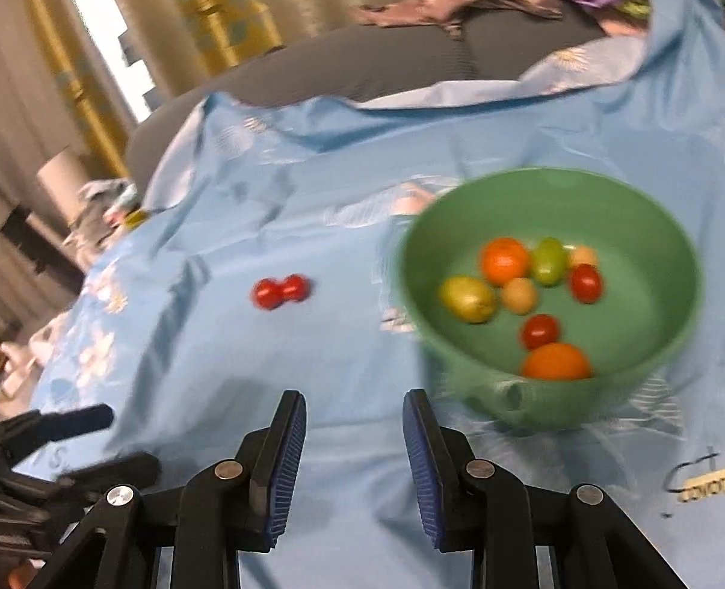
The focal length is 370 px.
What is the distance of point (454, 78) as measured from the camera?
1.818 feet

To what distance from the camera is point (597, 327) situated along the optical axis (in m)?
0.233

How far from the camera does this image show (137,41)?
0.755m

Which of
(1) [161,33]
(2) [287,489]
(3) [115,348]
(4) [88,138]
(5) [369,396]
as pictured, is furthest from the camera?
(4) [88,138]

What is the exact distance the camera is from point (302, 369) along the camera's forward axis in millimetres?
300

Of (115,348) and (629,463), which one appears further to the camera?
(115,348)

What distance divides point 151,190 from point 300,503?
2.398ft

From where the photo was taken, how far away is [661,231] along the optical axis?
0.198 m

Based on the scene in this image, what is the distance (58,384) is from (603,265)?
0.673 meters

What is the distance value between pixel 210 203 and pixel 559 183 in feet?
1.800

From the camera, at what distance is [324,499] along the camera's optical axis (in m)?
0.206

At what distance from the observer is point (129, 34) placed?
739 millimetres

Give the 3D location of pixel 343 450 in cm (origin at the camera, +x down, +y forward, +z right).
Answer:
(9.3, 20.7, -1.1)

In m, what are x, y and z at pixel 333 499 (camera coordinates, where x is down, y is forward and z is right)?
(0.127, 0.205, -0.018)

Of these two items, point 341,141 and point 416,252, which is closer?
point 416,252

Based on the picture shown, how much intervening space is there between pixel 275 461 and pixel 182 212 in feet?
2.067

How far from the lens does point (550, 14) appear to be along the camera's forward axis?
1.456 ft

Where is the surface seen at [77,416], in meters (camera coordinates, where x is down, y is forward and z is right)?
(0.081, 0.186, -0.193)

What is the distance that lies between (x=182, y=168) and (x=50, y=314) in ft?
5.617

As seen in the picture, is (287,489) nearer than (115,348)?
Yes

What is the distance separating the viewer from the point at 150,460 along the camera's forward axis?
139 mm

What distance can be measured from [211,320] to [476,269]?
28.0 cm

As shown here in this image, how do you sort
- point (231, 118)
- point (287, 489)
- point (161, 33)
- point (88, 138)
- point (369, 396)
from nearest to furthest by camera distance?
point (287, 489) → point (369, 396) → point (231, 118) → point (161, 33) → point (88, 138)
